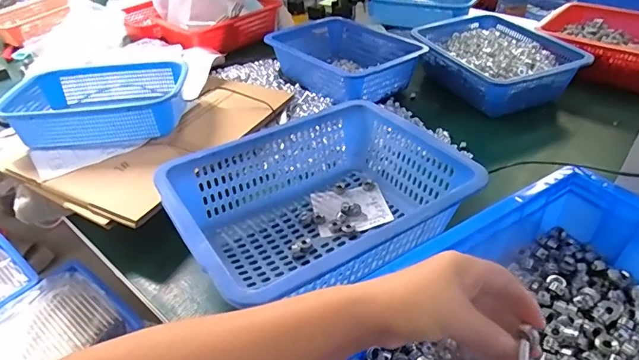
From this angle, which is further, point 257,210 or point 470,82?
point 470,82

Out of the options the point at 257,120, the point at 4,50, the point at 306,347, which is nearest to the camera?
the point at 306,347

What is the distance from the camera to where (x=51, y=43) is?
3.895ft

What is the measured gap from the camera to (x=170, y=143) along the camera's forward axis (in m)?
0.729

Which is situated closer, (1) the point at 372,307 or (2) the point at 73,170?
(1) the point at 372,307

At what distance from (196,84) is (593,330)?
2.457 feet

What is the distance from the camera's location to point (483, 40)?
959mm

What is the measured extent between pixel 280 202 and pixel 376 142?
18.1 cm

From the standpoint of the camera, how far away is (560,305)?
0.468 metres

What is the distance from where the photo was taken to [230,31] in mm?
1114

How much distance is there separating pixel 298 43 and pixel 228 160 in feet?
1.649

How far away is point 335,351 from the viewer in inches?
12.71

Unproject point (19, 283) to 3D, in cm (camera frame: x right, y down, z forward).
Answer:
(-71.2, 24.4, 103.5)

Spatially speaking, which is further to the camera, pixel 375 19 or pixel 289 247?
pixel 375 19

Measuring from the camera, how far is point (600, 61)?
89.3 cm

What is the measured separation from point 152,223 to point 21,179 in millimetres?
227

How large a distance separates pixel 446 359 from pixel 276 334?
0.746ft

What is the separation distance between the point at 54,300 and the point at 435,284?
934mm

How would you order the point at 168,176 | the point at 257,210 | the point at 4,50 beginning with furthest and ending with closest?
the point at 4,50
the point at 257,210
the point at 168,176

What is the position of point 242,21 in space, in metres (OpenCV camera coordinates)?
(-0.196, -0.404, 1.113)

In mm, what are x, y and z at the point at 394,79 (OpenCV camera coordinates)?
(151, -203, 882)

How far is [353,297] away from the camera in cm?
31.9

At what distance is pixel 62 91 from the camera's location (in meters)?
0.814
